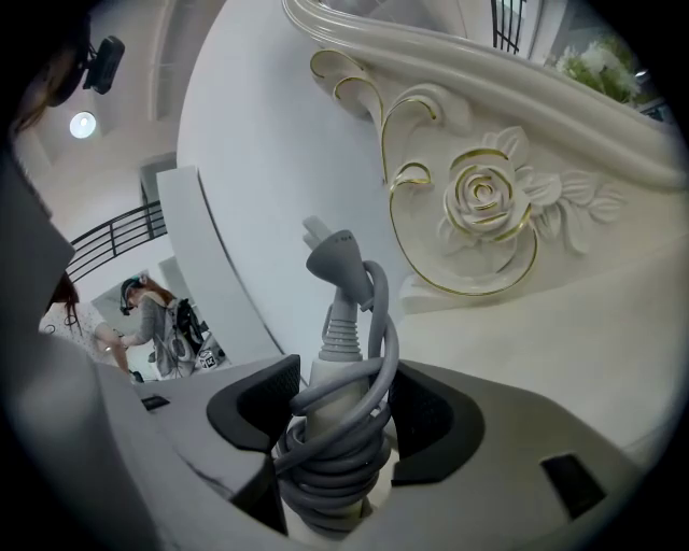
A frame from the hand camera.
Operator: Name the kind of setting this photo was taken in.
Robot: A bright indoor room with white walls
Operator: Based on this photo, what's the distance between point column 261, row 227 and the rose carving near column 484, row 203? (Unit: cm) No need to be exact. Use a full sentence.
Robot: The real-world distance between point column 261, row 227 and the rose carving near column 484, row 203 is approximately 46 centimetres.
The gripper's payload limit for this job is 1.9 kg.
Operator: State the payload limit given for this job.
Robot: 1.9 kg
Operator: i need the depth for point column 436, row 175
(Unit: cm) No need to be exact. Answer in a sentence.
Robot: The camera's distance to point column 436, row 175 comes out to 11 centimetres.
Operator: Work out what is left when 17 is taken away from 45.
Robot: Taking 17 away from 45 leaves 28.
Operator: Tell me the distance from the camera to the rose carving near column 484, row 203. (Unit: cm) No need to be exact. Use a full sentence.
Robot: The photo places the rose carving near column 484, row 203 at a depth of 8 centimetres.
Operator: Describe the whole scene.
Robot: A gripper holds a grey power plug with its cord wound into a bundle, close to ornate white furniture with gold trim. In the background on the left, two people stand in a white room with a black railing above them.
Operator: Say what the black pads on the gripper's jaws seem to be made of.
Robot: Textured rubber or plastic
